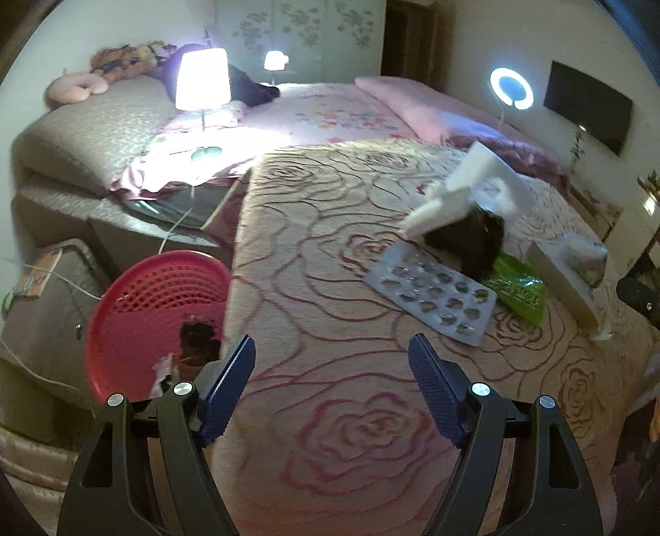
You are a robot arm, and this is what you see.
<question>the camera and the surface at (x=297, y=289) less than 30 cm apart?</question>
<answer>yes</answer>
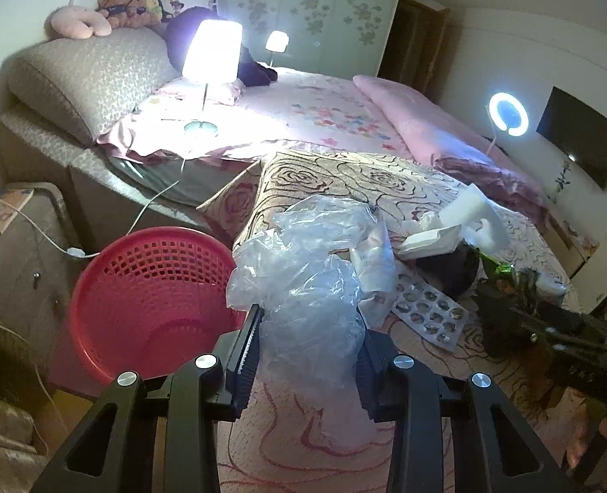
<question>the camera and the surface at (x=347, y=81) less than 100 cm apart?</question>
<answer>no</answer>
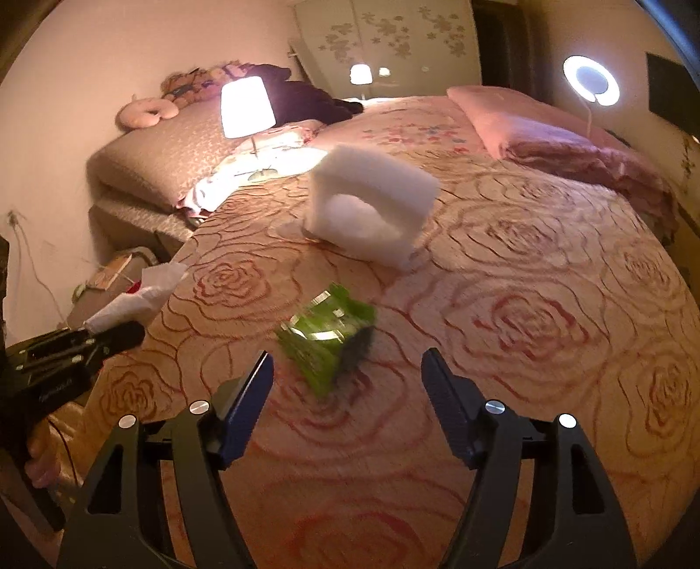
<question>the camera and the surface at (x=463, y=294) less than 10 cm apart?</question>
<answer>no</answer>
